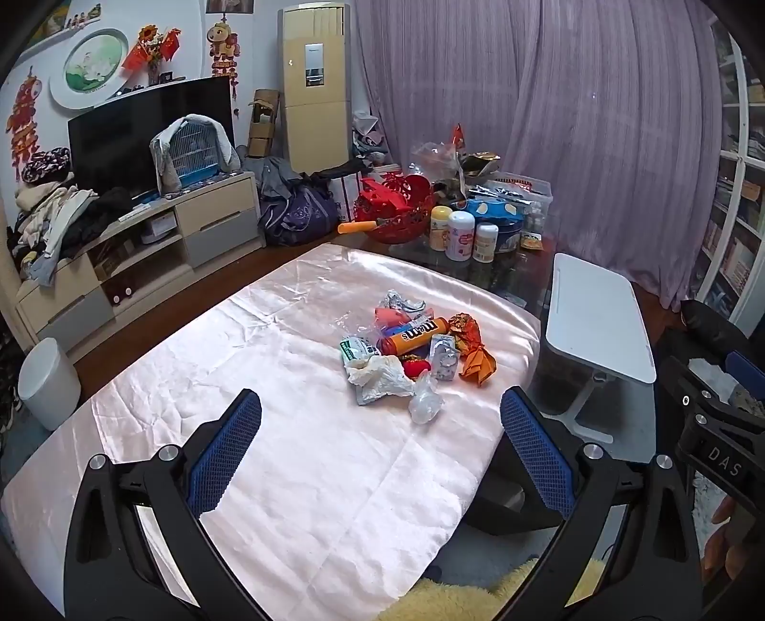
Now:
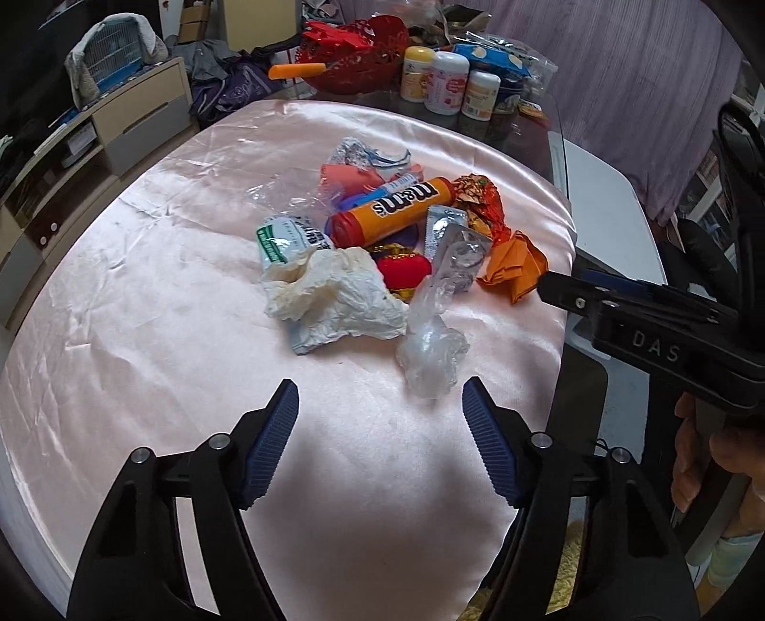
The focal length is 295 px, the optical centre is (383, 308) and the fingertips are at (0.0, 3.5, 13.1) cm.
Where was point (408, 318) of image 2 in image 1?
[413, 388]
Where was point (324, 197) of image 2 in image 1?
[377, 328]
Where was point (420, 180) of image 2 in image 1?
[430, 319]
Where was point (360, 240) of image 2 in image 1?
[394, 352]
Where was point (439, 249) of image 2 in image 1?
[434, 357]
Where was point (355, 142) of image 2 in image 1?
[394, 294]
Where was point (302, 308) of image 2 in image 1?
[365, 380]
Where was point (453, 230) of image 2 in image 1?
[441, 347]
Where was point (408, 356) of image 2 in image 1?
[412, 404]
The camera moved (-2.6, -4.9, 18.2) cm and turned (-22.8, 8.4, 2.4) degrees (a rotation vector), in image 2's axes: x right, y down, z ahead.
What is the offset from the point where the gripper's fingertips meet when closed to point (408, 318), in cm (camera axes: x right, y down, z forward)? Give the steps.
Match in image 1: (413, 388)
Lens distortion: too large to triangulate
Depth ~ 15.9 cm
Right of the camera = (x - centre x) * depth / focal length = (408 - 383) * 15.9 / 295 = 1.3 cm
Down from the camera = (y - centre y) * depth / focal length = (318 - 308) * 15.9 / 295 = 0.5 cm
From the fingertips = (right, down, depth) - fingertips = (1.3, 0.5, 15.9) - (0.0, 3.5, 13.1) = (1.3, -3.0, 2.8) cm
Between the fingers? no
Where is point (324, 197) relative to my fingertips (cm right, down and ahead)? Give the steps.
Match in image 1: (377, 328)
Lens distortion: too large to triangulate
Depth ~ 21.5 cm
Right of the camera ~ -4.6 cm
Down from the camera ~ -8.6 cm
From the fingertips = (right, down, depth) - fingertips = (-4.6, -8.6, 21.5) - (0.0, 3.5, 13.1) = (-4.6, -12.1, 8.4) cm
Between the fingers? no
